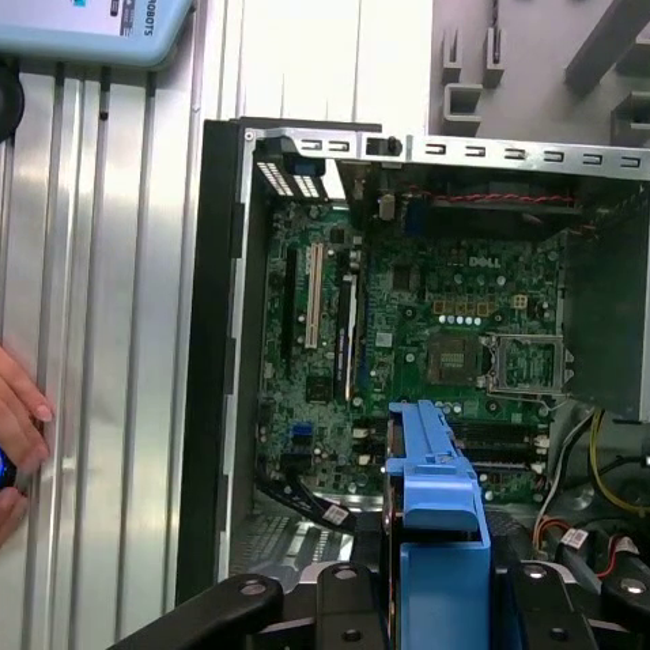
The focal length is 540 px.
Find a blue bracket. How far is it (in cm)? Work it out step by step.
Location: (445, 567)
Edges: (404, 529), (485, 522)
Size in pixels = √((485 − 404)² + (529 − 522)²) = 81 px
Actual size ≈ 2.0 cm
Distance from the camera = focal length × actual size ÷ size in pixels = 540 × 2.0 ÷ 81 = 13.3 cm
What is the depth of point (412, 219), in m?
0.43
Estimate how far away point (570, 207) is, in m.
0.32
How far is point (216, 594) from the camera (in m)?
0.10
